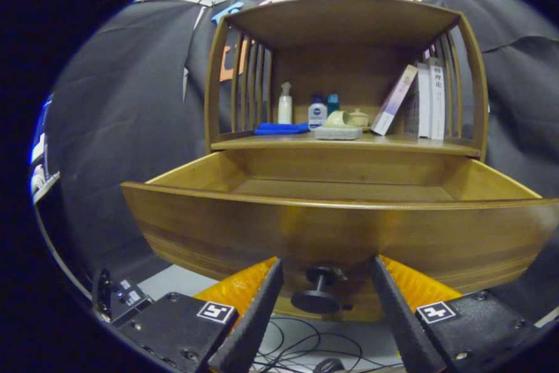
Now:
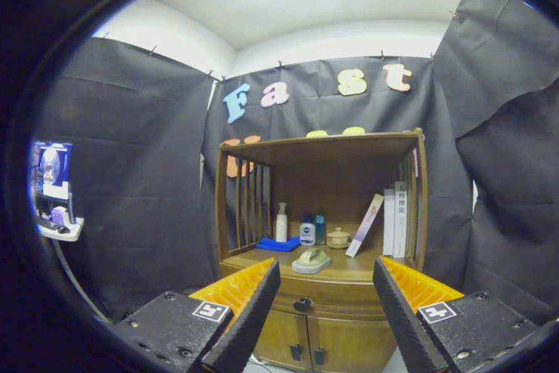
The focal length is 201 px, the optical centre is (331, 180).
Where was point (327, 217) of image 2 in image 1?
[341, 99]
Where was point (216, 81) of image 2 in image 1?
[205, 7]
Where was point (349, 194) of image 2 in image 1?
[368, 75]
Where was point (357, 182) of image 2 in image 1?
[377, 64]
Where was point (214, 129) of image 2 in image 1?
[201, 43]
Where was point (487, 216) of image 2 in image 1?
[502, 131]
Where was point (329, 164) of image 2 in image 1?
[345, 45]
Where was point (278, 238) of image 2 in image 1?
[282, 120]
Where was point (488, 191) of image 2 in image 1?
[505, 105]
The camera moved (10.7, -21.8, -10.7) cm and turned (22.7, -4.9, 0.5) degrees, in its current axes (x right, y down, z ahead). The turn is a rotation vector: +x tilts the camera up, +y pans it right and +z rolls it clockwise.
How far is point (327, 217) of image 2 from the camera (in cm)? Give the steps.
In image 1: (341, 99)
Lens distortion: too large to triangulate
Estimated depth ≈ 80.7 cm
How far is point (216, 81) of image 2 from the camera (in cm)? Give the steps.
In image 1: (205, 7)
Lens distortion: too large to triangulate
Estimated depth ≈ 154.0 cm
